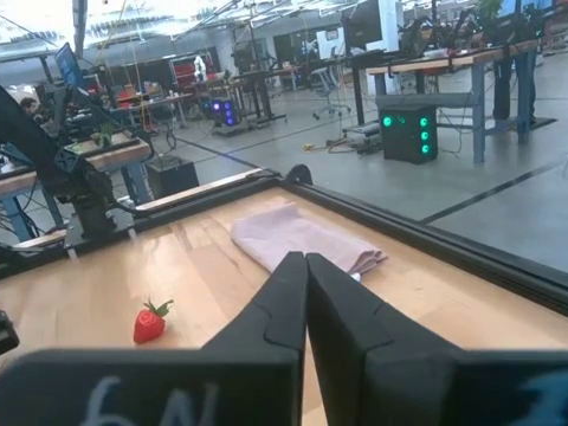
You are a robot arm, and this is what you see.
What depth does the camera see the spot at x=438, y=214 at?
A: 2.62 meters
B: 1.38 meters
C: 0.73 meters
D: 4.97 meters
A

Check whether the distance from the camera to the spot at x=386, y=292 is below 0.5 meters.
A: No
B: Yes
B

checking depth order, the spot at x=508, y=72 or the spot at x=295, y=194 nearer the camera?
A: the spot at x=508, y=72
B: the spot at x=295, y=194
B

